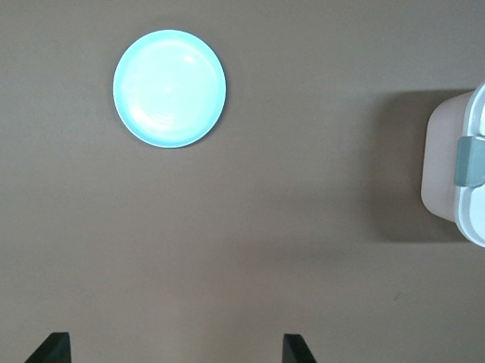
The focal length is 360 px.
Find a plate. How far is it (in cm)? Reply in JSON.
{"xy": [170, 88], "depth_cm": 59.9}
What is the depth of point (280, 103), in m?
0.60
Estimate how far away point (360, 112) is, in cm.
60.1
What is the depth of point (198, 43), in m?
0.57
